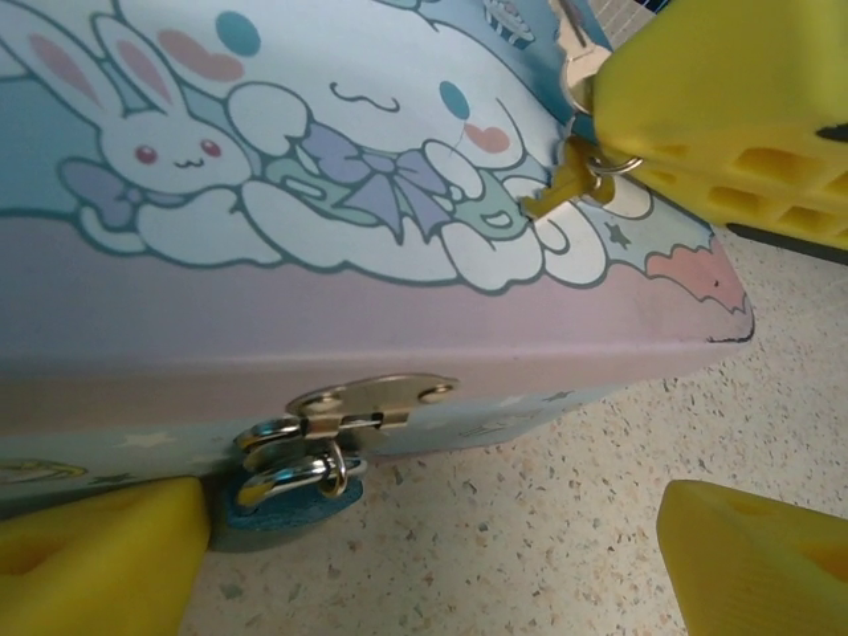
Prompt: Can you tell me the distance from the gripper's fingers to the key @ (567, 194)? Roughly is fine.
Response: It's 0.06 metres.

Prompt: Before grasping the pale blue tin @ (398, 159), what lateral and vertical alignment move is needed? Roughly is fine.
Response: I'd say 0.00 metres left and 0.06 metres up.

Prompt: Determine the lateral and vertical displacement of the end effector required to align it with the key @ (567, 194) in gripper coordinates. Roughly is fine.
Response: Move the gripper 0.02 metres right and 0.05 metres up.

